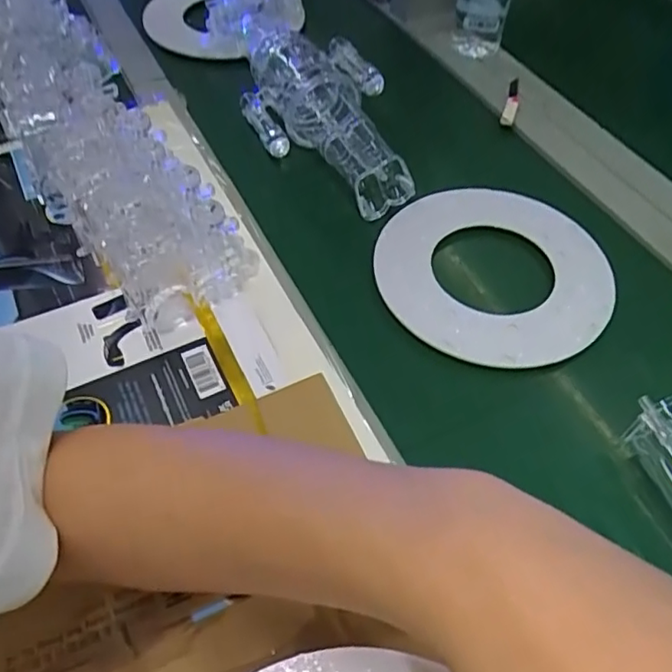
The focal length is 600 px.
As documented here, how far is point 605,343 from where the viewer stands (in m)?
0.46

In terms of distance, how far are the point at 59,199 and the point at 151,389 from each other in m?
0.20

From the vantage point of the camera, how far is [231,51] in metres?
0.73

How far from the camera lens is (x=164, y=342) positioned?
454mm

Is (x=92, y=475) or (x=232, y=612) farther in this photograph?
(x=232, y=612)

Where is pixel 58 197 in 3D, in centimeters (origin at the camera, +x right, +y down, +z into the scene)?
(-23.3, -11.6, 50.4)

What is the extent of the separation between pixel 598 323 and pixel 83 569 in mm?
390

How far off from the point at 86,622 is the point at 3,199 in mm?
381

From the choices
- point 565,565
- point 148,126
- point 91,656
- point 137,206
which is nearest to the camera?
point 565,565

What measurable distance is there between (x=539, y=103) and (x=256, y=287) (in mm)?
390

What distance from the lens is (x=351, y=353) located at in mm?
541

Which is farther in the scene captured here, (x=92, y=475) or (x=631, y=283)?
(x=631, y=283)

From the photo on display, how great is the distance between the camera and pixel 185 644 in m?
0.33

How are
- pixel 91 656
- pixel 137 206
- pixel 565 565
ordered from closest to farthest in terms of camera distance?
pixel 565 565
pixel 91 656
pixel 137 206

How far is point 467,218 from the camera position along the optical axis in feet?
1.73

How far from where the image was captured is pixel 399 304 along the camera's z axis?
18.67 inches

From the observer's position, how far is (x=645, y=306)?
18.60 inches

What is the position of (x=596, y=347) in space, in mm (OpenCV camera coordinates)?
(199, 9, 457)

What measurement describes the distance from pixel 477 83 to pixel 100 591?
2.173 ft

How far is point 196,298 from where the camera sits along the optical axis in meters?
0.45

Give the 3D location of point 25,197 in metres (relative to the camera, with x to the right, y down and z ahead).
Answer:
(-0.277, -0.123, 0.534)

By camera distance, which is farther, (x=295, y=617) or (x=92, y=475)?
(x=295, y=617)
